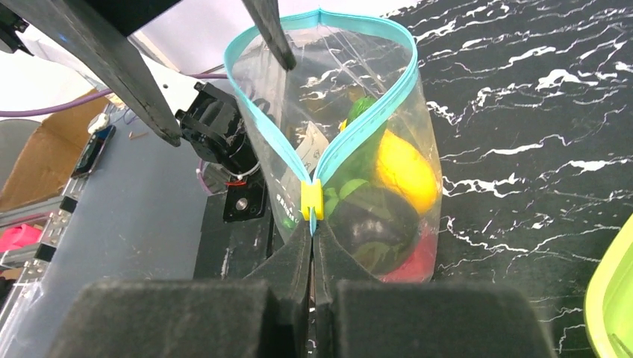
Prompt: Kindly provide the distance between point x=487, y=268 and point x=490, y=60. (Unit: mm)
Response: about 290 mm

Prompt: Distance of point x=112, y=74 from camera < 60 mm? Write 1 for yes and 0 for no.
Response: 0

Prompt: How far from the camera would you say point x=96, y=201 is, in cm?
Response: about 67.6 cm

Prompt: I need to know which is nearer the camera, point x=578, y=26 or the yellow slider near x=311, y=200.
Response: the yellow slider near x=311, y=200

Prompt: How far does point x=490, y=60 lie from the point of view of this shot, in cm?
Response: about 44.1 cm

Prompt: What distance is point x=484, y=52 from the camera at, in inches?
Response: about 17.8 in

